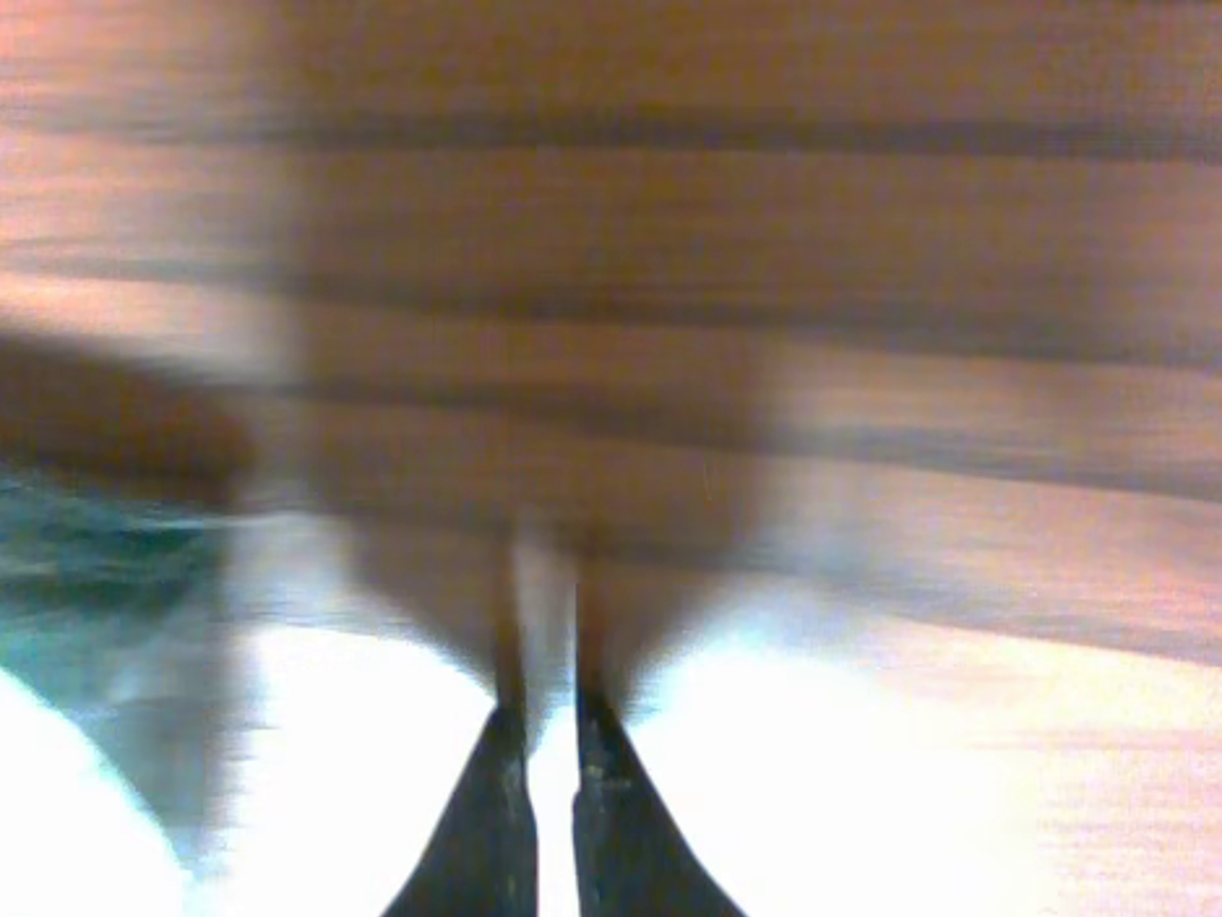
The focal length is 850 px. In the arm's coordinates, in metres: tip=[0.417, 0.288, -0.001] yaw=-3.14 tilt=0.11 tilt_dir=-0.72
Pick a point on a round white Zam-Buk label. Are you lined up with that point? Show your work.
Round white Zam-Buk label: pixel (42, 860)
Where the gripper would land: (530, 748)
Error right in the picture ≈ -0.067 m
Error up in the picture ≈ -0.025 m
Picture right, in the arm's axes = (cos(yaw), sin(yaw)) = (cos(-3.14), sin(-3.14)) = (-1.000, -0.002)
Picture up, in the arm's axes = (-sin(yaw), cos(yaw)) = (0.002, -1.000)
Move = error right × picture right + error up × picture up = -0.067 × (-1.000, -0.002) + (-0.025) × (0.002, -1.000) = (0.067, 0.025) m
New position = tip + move = (0.417, 0.288) + (0.067, 0.025) = (0.484, 0.313) m
Length of the move = √(0.067² + 0.025²) = 0.072 m
Lined up (within 0.02 m)? 0.072 ≥ 0.02, so no
